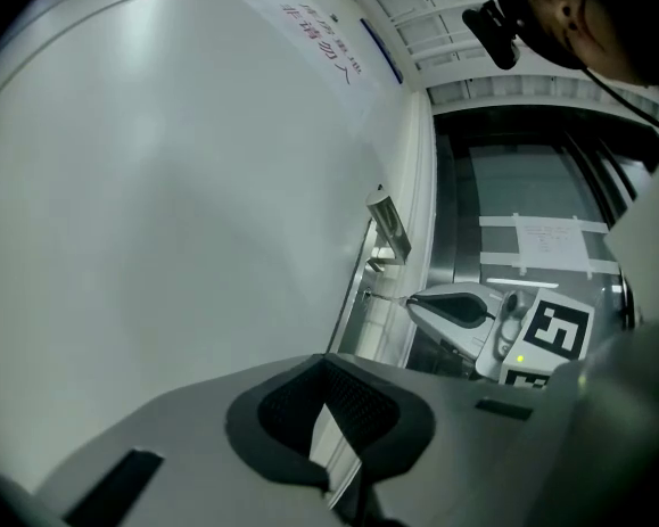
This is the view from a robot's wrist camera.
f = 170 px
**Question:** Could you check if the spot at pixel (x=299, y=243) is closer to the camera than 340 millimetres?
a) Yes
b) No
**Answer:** a) Yes

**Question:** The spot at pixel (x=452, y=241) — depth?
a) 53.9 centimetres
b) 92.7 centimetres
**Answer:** a) 53.9 centimetres

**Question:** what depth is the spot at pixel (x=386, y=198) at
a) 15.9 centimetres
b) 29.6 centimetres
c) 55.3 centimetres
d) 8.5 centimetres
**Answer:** a) 15.9 centimetres

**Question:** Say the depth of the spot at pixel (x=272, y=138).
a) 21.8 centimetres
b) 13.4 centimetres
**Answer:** b) 13.4 centimetres

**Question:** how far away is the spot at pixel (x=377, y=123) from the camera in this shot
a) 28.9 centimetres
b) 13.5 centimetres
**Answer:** a) 28.9 centimetres

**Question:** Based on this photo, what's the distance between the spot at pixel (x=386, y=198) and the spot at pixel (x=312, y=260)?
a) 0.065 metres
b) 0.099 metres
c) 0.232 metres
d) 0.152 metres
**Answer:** b) 0.099 metres

